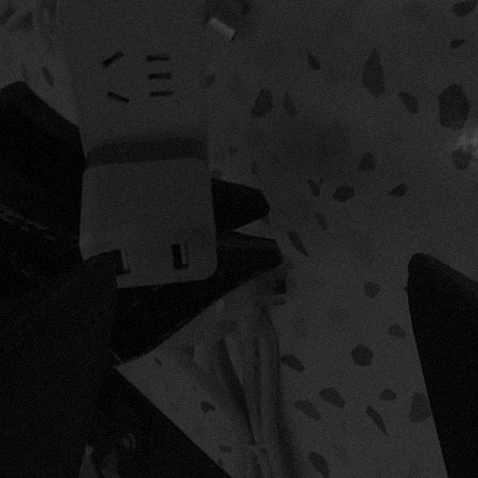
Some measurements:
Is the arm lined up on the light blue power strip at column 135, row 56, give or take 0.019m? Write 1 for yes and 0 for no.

0

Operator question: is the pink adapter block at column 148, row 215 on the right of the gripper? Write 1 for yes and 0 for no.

0

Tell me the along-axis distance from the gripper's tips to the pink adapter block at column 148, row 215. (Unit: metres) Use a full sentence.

Projected onto the approach axis, the distance from the fingertips to the pink adapter block at column 148, row 215 comes to 0.025m.

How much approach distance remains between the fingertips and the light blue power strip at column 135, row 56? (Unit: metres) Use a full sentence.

Moving straight along its axis, the tool tip reaches the level of the light blue power strip at column 135, row 56 after 0.067m.

